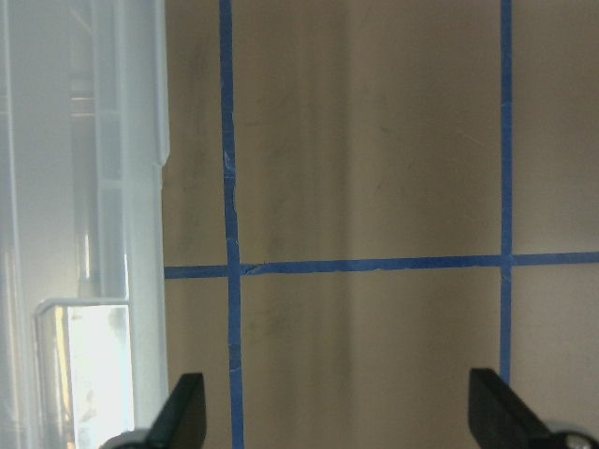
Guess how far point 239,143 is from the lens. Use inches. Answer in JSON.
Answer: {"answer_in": 14.1}
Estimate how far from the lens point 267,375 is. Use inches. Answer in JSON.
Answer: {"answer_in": 14.6}
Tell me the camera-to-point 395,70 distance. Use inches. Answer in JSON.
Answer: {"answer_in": 14.4}
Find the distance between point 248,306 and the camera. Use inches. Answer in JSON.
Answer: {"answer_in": 14.4}
